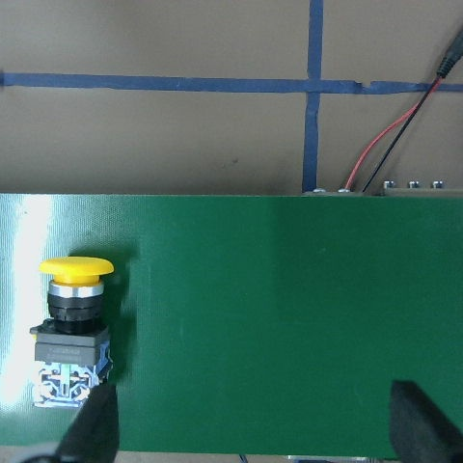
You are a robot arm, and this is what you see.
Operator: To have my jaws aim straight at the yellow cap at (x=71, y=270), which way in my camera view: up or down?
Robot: up
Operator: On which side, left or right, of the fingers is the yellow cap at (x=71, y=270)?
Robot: left
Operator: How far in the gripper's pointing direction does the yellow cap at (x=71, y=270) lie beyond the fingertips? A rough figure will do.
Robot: roughly 0.09 meters
